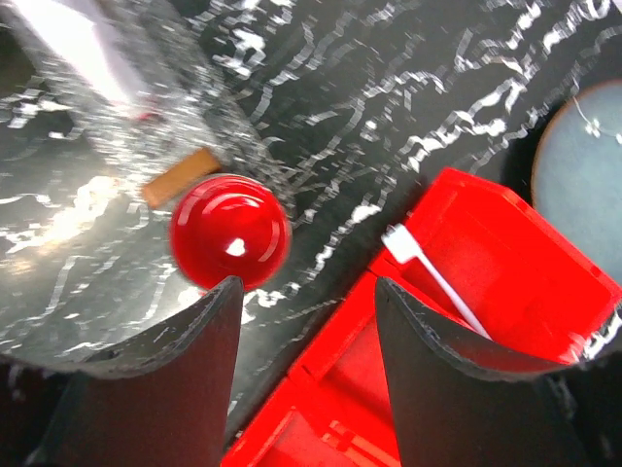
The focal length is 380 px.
1. camera to the toothbrush at (402, 245) distance pls
Measure in inches. Digits only.
12.9
2. Sideways distance, fingertips to the toothbrush at (402, 245)? Measure in inches. Digits only. Count left as positive.
-3.1
